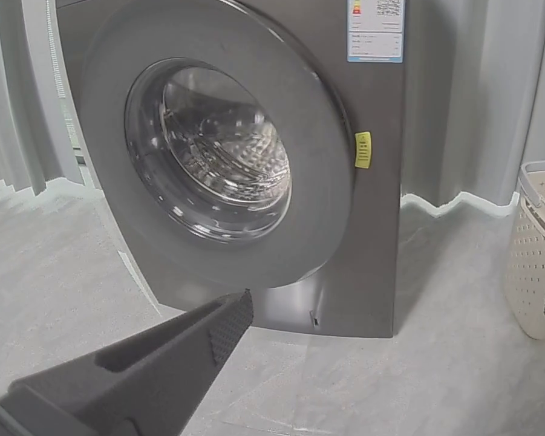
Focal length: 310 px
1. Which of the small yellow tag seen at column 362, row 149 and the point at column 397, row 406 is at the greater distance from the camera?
point at column 397, row 406
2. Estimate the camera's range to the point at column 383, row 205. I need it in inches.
17.5
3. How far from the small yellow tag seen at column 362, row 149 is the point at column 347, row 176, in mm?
66
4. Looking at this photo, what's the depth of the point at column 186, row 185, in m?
0.633
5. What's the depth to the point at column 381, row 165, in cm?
40.6
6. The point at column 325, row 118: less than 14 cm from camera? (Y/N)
N
